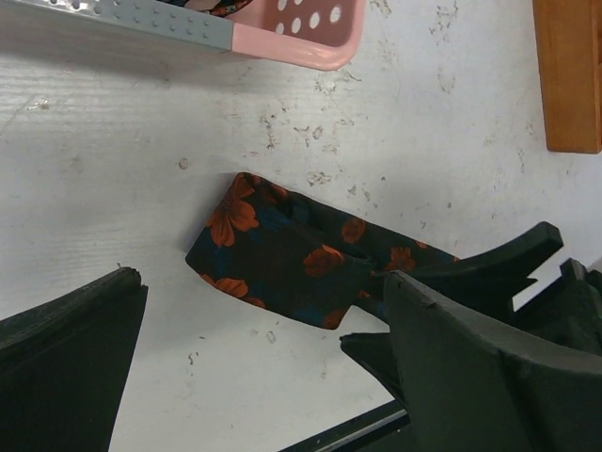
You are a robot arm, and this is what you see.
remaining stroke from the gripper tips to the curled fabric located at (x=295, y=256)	2.1 inches.
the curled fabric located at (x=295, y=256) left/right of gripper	Right.
